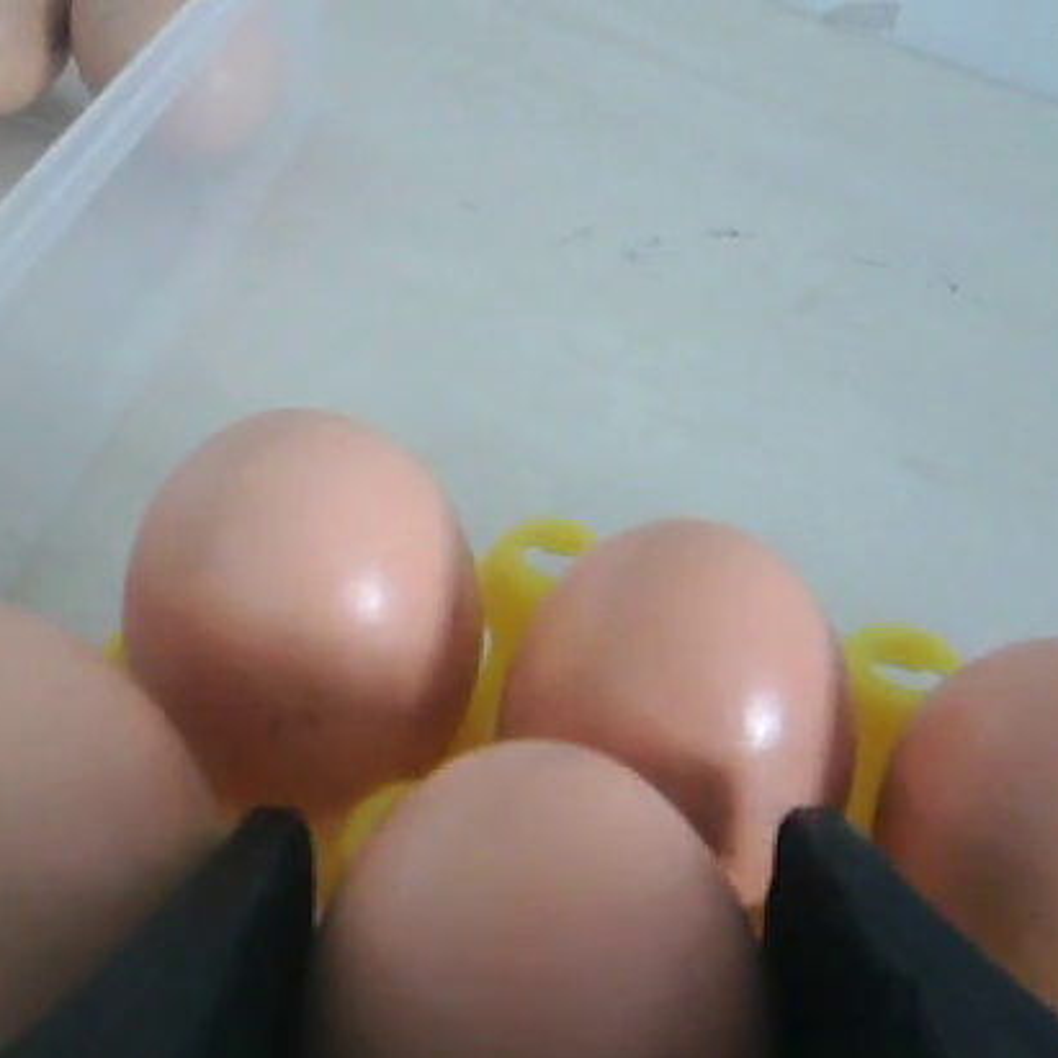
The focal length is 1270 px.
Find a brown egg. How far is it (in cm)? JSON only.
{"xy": [534, 989], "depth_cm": 9.2}
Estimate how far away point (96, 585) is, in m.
0.21
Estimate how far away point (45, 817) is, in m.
0.11
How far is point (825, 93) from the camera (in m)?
0.36
